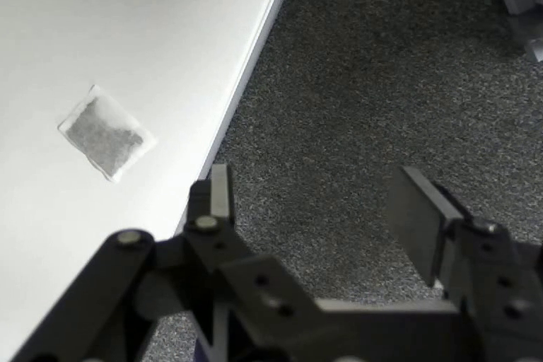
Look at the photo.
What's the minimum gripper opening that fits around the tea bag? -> 8cm
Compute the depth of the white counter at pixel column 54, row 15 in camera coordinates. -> 47cm
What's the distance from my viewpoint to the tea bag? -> 49cm
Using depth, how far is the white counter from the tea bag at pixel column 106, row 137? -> 12cm
